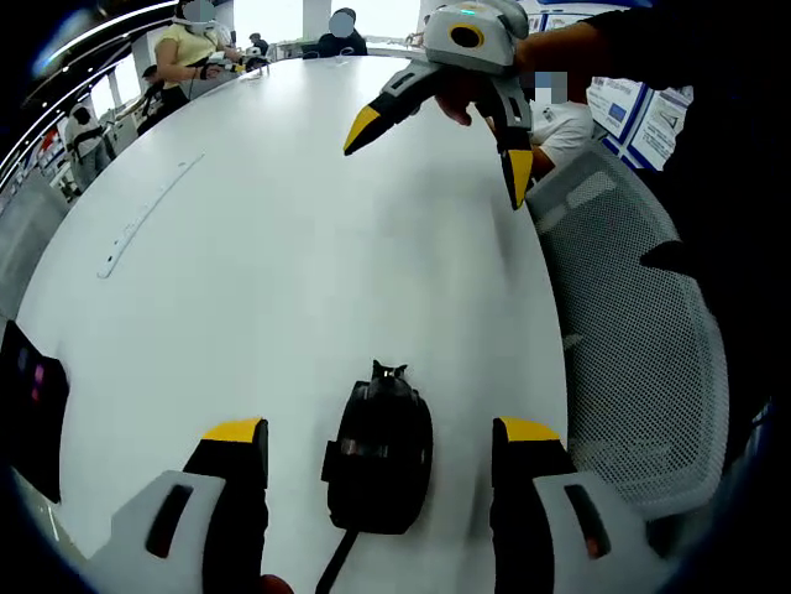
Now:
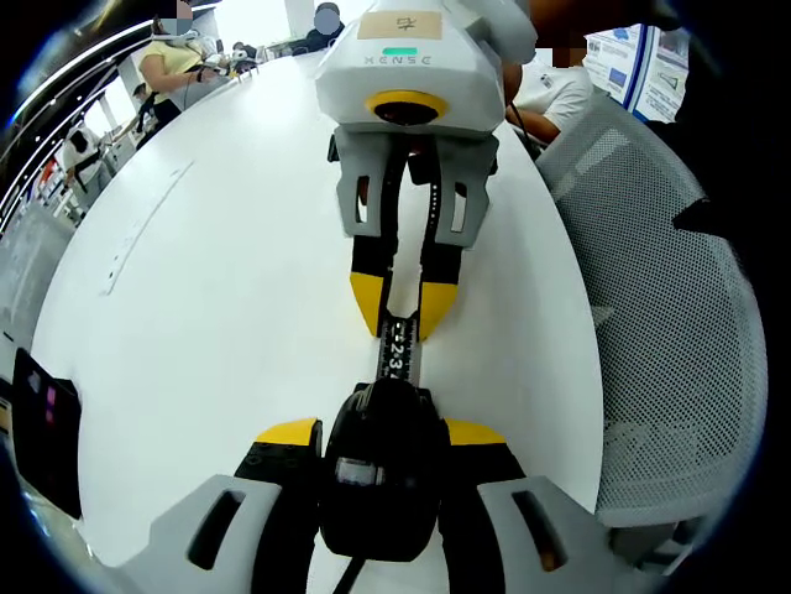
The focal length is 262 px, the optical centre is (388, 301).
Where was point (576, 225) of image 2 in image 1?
[555, 258]
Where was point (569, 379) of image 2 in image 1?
[537, 393]
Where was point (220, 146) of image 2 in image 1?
[228, 140]
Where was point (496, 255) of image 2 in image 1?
[480, 279]
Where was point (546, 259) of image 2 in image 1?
[525, 286]
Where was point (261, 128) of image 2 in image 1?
[270, 128]
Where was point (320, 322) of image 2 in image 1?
[320, 324]
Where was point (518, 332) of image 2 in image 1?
[494, 348]
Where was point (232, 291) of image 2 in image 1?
[236, 287]
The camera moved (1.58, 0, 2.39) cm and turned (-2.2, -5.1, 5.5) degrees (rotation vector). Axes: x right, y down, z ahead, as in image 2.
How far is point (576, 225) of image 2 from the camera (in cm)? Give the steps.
Match in image 1: (555, 258)
Lens distortion: too large to triangulate
Depth ≈ 24.3 cm
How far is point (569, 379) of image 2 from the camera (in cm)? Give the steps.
Match in image 1: (537, 393)
Lens distortion: too large to triangulate
Depth ≈ 16.9 cm
